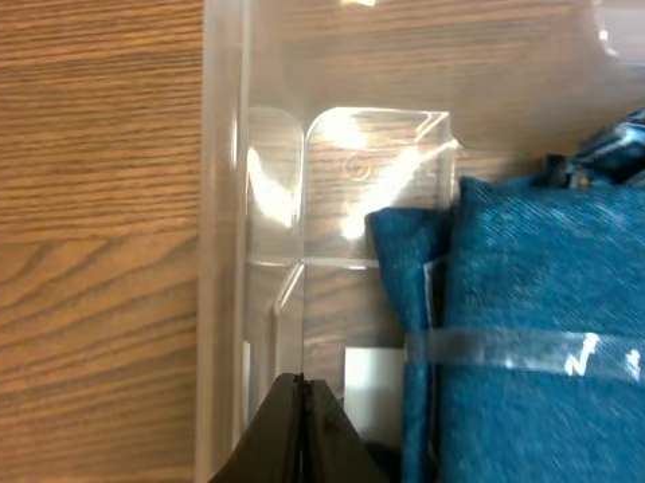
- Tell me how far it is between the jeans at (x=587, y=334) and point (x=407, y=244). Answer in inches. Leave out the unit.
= 2.4
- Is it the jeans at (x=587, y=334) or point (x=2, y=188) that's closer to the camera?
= jeans at (x=587, y=334)
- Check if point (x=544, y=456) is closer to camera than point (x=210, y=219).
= yes
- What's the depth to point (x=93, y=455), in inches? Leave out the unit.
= 8.5
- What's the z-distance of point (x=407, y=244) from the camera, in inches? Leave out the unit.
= 6.3
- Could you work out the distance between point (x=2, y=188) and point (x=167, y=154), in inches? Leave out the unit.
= 3.4
